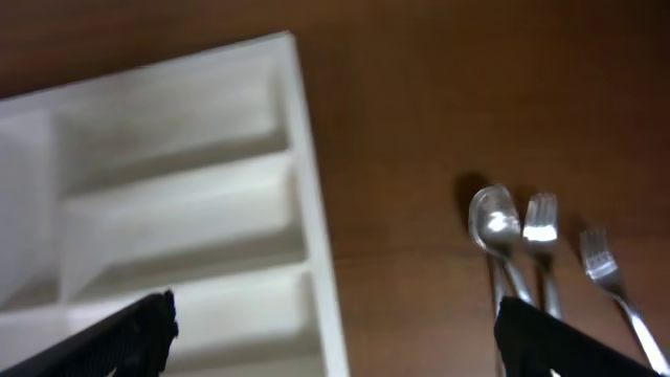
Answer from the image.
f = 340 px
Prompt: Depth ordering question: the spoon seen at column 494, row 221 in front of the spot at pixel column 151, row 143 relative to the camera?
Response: Yes.

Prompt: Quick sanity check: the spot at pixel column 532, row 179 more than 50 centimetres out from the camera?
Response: No.

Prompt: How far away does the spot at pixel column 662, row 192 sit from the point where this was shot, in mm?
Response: 319

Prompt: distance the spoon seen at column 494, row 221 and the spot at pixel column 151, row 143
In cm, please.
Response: 36.9

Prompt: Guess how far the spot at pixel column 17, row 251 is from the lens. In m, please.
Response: 0.356

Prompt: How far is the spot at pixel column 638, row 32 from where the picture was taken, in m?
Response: 0.343

